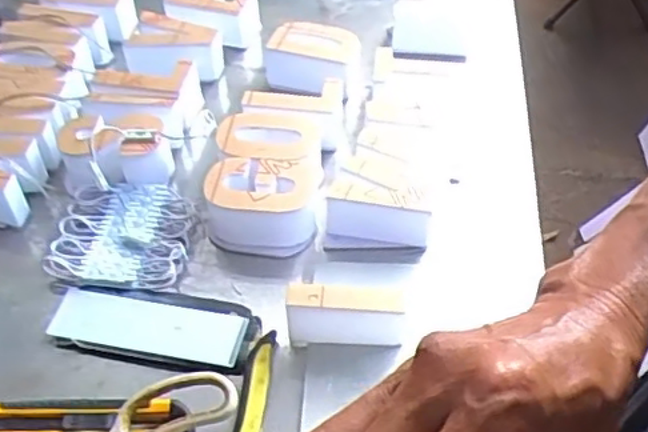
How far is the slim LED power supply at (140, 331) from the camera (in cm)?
53.4
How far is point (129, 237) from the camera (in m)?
0.576
